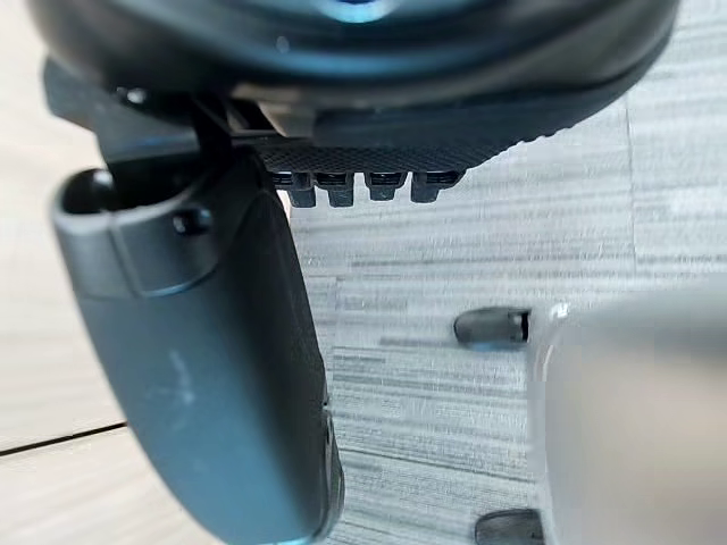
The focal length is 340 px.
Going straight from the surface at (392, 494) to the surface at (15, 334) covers 55.2 cm.
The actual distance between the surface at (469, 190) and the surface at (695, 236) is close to 32.5 cm.
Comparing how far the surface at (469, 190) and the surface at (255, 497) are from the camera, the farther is the surface at (469, 190).
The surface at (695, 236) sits 48.5 cm from the camera.
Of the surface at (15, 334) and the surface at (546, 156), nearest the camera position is the surface at (15, 334).
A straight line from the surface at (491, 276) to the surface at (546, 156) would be 21.7 cm long.
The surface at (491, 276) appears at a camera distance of 56.9 cm.
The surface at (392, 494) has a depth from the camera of 58.1 cm.
